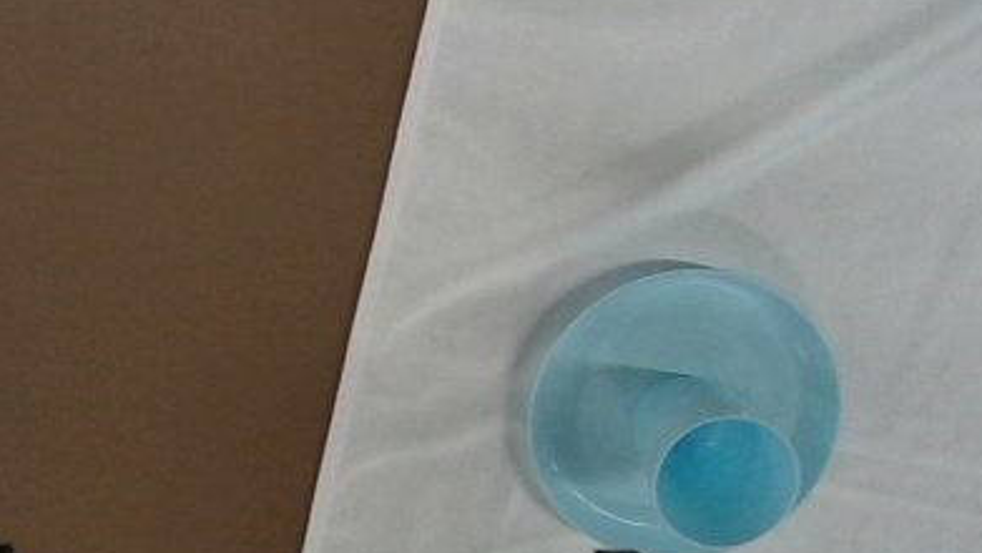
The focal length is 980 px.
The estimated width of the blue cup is 77 millimeters.
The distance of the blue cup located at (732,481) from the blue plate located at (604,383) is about 89 millimeters.
